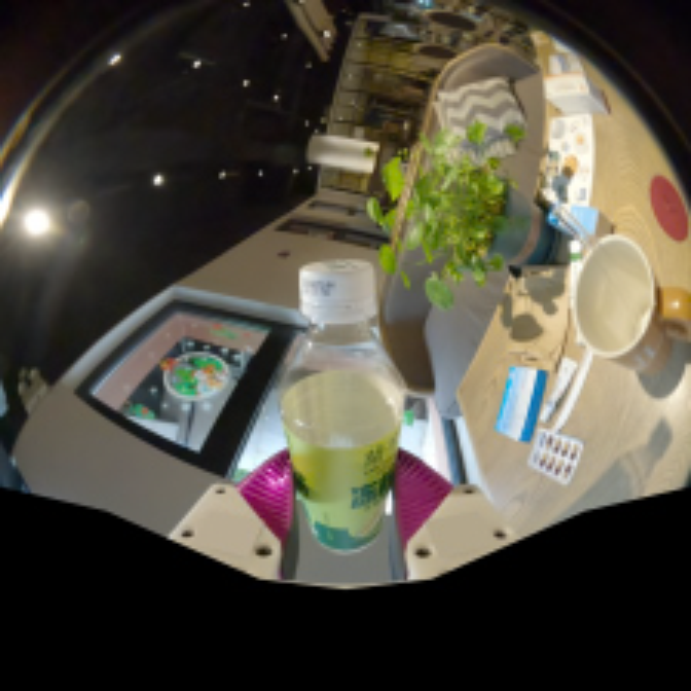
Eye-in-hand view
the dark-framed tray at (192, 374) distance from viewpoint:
1.2 m
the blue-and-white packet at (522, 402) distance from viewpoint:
0.3 m
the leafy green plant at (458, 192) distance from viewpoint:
0.3 m
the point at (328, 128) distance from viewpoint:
4.5 m
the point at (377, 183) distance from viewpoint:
3.6 m
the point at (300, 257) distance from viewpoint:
2.7 m
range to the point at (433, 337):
1.3 m
